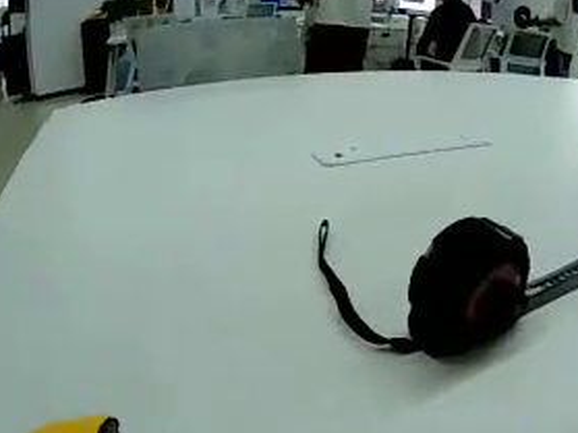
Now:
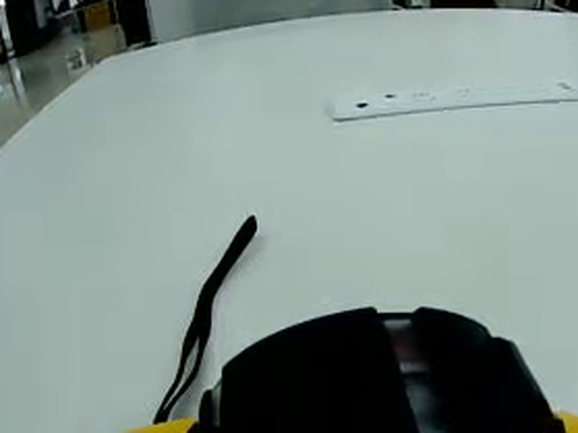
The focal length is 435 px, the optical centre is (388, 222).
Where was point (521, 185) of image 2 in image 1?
[456, 201]
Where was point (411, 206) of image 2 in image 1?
[403, 215]
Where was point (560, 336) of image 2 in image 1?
hidden
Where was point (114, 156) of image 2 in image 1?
[160, 193]
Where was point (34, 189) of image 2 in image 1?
[93, 218]
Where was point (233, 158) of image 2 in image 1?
[270, 193]
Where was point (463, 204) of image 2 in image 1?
[429, 212]
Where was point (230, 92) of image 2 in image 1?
[223, 146]
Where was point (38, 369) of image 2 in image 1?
[221, 322]
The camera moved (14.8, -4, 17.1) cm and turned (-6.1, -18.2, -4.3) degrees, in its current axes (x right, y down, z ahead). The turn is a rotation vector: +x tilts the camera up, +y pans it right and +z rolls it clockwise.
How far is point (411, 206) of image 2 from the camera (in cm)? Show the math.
In image 1: (403, 215)
Lens distortion: small
Corrected for the turn = (403, 215) rotated by (6.1, 18.2, 4.3) degrees = (551, 173)
Disparity in x = 551 − 411 = 140 px
Pixels from centre = 551 − 388 = 163 px
Depth = (focal length × move right − pixels from centre × move ahead) / disparity = (435 × 14.8 − 163 × 17.1) / 140 = (6438 − 2787.3) / 140 = 3650.7 / 140 = 26.1 cm
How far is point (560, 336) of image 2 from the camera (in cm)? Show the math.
In image 1: hidden, so can't triangulate
Estimated depth ≈ 17.7 cm
